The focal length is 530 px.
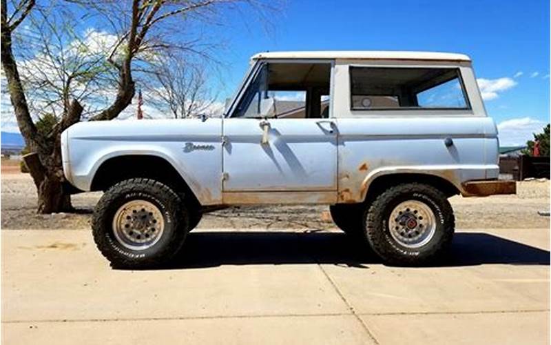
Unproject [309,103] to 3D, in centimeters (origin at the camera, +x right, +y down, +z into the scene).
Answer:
(41, -83, 639)

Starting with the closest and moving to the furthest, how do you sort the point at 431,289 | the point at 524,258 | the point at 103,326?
the point at 103,326 → the point at 431,289 → the point at 524,258

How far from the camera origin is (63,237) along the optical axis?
7020mm

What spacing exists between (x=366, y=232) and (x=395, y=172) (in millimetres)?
711

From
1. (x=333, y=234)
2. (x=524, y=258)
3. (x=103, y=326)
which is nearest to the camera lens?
(x=103, y=326)

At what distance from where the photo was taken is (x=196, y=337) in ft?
11.8

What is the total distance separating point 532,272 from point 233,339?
3538 millimetres

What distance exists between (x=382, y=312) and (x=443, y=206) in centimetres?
191

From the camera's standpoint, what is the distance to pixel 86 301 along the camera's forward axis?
434 cm

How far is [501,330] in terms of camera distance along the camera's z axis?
149 inches

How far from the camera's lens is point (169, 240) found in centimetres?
538

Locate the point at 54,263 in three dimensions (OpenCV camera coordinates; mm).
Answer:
(-2341, 968, 5586)

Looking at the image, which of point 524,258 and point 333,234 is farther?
point 333,234

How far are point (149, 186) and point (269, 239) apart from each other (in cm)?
229

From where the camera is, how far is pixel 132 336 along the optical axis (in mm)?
3604

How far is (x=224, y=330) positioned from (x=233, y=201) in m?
1.97

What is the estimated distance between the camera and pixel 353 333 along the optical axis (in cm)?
368

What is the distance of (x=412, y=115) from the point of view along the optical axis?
570 centimetres

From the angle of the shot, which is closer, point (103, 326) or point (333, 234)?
point (103, 326)

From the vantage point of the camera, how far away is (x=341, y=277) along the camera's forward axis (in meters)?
5.17

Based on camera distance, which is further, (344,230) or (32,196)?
(32,196)

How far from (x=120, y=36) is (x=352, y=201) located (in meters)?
5.09

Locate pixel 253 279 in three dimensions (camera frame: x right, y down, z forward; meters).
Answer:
(-0.21, 1.03, 5.04)
